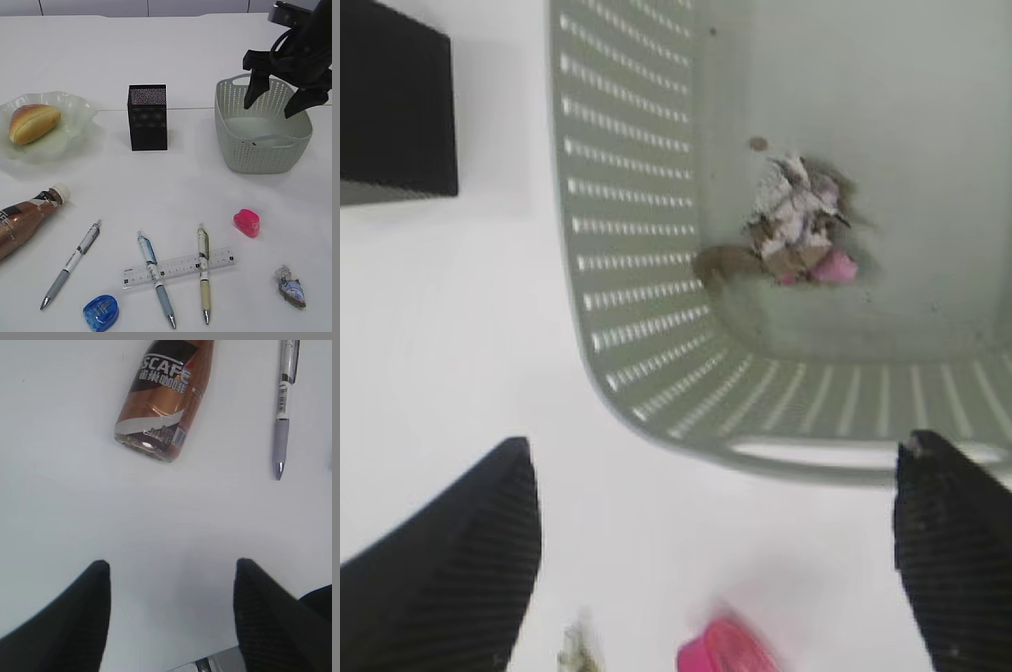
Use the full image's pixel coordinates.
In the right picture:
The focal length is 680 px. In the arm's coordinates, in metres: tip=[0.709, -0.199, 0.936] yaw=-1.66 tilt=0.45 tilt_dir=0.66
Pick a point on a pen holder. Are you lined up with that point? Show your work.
Pen holder: pixel (353, 100)
Where the gripper would land: (824, 341)
Gap right in the picture ≈ -0.158 m
Gap up in the picture ≈ 0.085 m
Picture right, in the arm's axes = (cos(yaw), sin(yaw)) = (cos(-1.66), sin(-1.66)) = (-0.089, -0.996)
Picture up, in the arm's axes = (-sin(yaw), cos(yaw)) = (0.996, -0.089)
Move = gap right * picture right + gap up * picture up = -0.158 * (-0.089, -0.996) + 0.085 * (0.996, -0.089) = (0.099, 0.150) m
New position = tip + move = (0.709, -0.199) + (0.099, 0.150) = (0.808, -0.049) m
Distance to move = sqrt(0.099^2 + 0.150^2) = 0.180 m
Lined up (within 0.02 m)? 0.180 >= 0.02, so no
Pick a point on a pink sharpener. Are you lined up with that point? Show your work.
Pink sharpener: pixel (732, 650)
Where the gripper would land: (824, 341)
Gap right in the picture ≈ -0.030 m
Gap up in the picture ≈ -0.115 m
Picture right, in the arm's axes = (cos(yaw), sin(yaw)) = (cos(-1.66), sin(-1.66)) = (-0.089, -0.996)
Picture up, in the arm's axes = (-sin(yaw), cos(yaw)) = (0.996, -0.089)
Move = gap right * picture right + gap up * picture up = -0.030 * (-0.089, -0.996) + (-0.115) * (0.996, -0.089) = (-0.112, 0.040) m
New position = tip + move = (0.709, -0.199) + (-0.112, 0.040) = (0.597, -0.159) m
Distance to move = sqrt((-0.112)^2 + 0.040^2) = 0.119 m
Lined up (within 0.02 m)? 0.119 >= 0.02, so no
